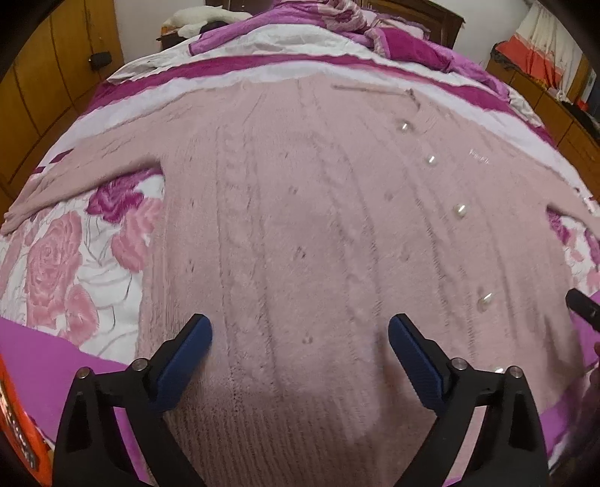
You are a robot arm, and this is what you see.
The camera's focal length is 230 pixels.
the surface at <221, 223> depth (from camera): 14.0 centimetres
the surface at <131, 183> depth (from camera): 15.7 centimetres
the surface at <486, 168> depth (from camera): 20.4 centimetres
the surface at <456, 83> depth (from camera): 43.9 centimetres
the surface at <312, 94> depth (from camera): 25.1 centimetres
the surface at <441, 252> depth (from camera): 13.7 centimetres
